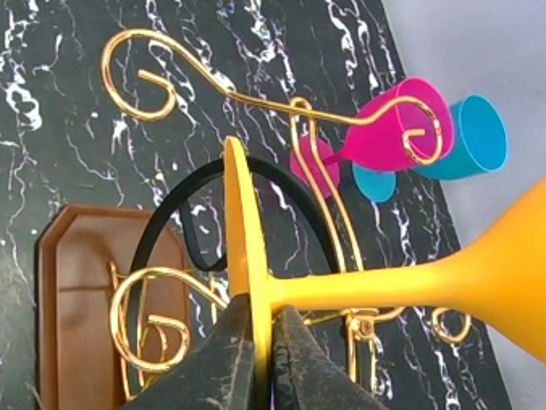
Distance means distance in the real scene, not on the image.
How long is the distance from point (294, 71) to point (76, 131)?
0.290 m

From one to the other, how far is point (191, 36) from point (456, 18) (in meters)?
0.395

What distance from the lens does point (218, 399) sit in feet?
0.279

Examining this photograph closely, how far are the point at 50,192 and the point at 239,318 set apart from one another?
0.456m

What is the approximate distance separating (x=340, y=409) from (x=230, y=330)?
4.1 cm

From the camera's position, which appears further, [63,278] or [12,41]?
[12,41]

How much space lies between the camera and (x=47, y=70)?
56.8 centimetres

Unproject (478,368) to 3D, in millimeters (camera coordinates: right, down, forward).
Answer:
(278, 222, 843)

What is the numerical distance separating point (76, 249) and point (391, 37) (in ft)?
1.834

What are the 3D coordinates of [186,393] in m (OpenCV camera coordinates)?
(-0.012, 0.027, 0.088)

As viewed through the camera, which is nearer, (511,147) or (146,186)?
(146,186)

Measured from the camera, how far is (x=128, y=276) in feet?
1.674

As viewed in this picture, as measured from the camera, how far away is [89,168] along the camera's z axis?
57.0cm

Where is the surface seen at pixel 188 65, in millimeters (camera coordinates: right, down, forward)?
(-88, -144, 664)

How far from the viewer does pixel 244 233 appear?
144 millimetres

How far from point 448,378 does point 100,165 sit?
51.2 centimetres

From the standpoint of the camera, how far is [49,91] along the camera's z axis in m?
0.564

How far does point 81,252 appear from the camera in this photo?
0.535 m

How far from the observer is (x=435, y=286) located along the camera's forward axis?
5.90 inches

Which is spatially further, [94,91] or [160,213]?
[94,91]

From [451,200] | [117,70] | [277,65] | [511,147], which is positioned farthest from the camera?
[451,200]

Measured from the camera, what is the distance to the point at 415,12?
910 millimetres

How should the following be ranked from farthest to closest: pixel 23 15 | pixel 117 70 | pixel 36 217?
pixel 117 70 → pixel 23 15 → pixel 36 217
